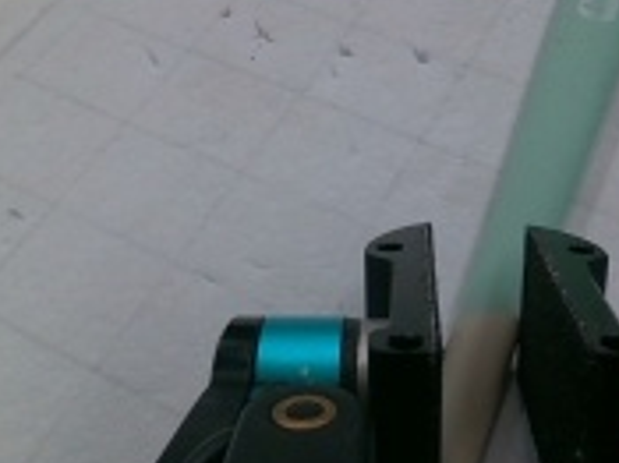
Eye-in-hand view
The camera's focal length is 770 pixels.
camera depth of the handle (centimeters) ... 13
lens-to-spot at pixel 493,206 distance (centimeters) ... 11
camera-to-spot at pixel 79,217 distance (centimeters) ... 13
